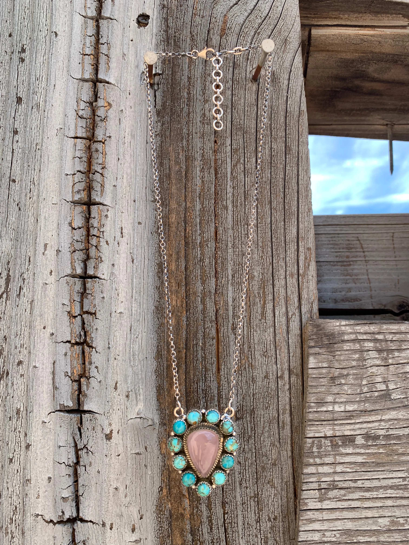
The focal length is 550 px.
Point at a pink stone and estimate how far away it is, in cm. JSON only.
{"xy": [203, 449], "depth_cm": 27.5}
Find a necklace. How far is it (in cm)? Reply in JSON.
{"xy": [206, 429], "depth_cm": 27.6}
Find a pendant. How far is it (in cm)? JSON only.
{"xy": [203, 448], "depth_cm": 27.5}
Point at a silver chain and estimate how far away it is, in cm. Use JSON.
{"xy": [252, 211], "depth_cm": 30.4}
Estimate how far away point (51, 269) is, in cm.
28.8
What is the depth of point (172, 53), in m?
0.306
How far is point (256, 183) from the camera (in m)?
0.308
